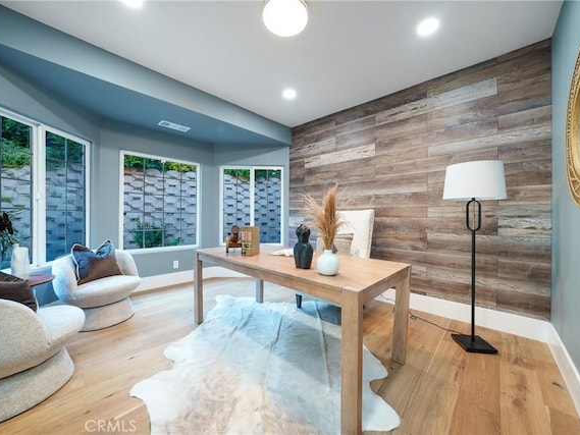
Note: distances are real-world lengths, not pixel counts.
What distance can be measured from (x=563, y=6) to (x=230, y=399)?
349 centimetres

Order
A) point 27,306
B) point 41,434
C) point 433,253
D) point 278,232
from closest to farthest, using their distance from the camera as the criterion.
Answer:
1. point 41,434
2. point 27,306
3. point 433,253
4. point 278,232

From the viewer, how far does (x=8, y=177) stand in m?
2.12

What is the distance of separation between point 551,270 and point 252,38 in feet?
10.7

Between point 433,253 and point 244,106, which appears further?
point 244,106

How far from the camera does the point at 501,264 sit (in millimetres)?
2317

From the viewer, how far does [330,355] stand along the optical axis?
1.86 metres

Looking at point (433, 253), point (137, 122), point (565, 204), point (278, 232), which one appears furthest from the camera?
point (278, 232)

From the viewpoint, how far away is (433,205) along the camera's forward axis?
107 inches

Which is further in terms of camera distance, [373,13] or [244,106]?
[244,106]

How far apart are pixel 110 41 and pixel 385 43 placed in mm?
2464

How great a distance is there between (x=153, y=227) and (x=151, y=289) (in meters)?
0.94

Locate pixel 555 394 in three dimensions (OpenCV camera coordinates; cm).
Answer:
(160, 108, 150)

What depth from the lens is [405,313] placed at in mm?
1721

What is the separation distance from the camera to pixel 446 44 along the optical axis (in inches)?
86.5

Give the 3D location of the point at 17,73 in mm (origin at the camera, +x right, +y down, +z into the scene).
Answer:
(-2462, -1295, 2038)

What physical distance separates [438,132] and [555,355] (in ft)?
7.16

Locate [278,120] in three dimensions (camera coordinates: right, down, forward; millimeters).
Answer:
(-203, -1602, 3919)

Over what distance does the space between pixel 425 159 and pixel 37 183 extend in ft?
13.9

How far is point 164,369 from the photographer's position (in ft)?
5.32

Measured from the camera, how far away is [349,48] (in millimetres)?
2224

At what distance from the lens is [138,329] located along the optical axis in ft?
7.19

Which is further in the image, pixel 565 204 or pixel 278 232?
pixel 278 232
